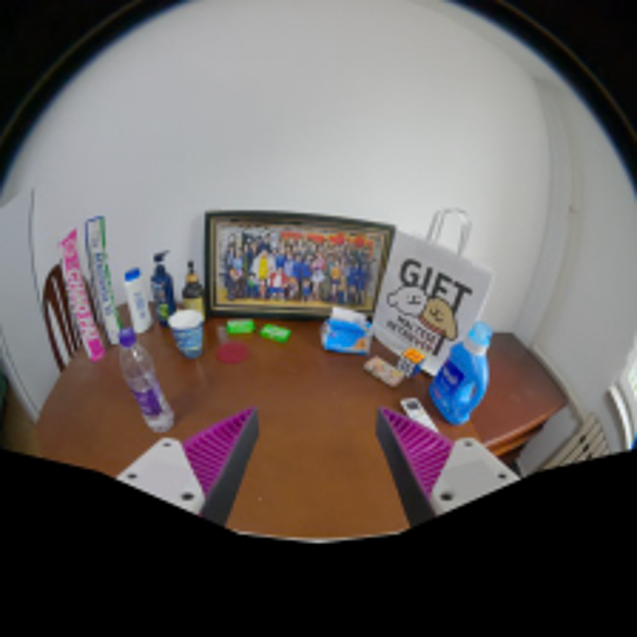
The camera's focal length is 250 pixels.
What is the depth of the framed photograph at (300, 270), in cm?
79.9
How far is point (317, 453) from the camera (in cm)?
42.3
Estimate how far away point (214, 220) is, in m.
0.664
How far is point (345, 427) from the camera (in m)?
0.486
